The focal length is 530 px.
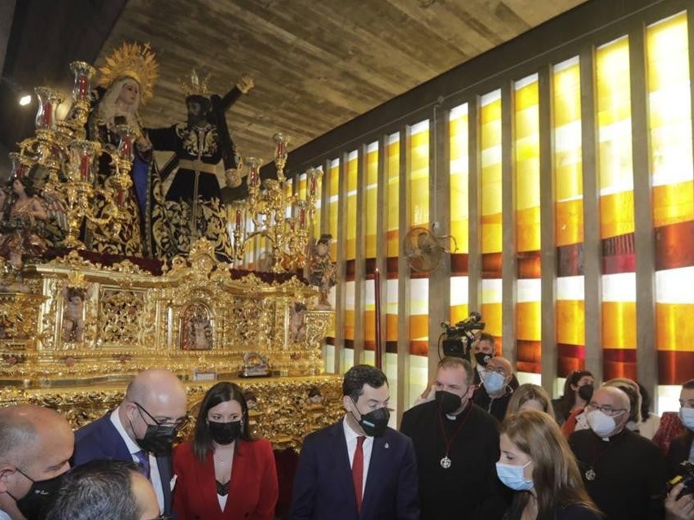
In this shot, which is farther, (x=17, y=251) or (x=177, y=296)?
(x=177, y=296)

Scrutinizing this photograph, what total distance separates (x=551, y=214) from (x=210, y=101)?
5342mm

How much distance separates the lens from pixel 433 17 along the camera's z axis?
327 inches

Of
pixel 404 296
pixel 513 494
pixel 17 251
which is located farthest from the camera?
pixel 404 296

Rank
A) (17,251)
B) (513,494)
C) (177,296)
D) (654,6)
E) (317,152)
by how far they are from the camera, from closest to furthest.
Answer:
(513,494) < (17,251) < (177,296) < (654,6) < (317,152)

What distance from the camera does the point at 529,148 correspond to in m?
8.77

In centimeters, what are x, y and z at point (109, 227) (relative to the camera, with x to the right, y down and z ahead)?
(-253, -35, 569)

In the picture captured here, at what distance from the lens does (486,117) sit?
31.6 ft

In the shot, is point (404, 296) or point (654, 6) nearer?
point (654, 6)

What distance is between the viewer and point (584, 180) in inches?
302

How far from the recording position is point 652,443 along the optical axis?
10.9 ft

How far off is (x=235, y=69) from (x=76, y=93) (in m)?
5.26

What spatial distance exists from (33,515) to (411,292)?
30.4 ft

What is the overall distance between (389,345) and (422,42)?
19.9 feet

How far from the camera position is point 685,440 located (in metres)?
3.51

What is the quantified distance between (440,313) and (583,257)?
121 inches

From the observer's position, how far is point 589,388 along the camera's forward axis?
4.78 m

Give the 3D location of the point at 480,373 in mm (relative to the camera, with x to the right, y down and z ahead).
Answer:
(1288, 1091, 5038)

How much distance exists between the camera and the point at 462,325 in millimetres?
6091

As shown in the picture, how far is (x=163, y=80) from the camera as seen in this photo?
10217mm

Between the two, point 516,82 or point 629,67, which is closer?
point 629,67

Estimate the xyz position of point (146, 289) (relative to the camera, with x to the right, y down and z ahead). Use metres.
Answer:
(-1.94, 0.28, 5.15)

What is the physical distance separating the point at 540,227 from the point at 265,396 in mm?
5355
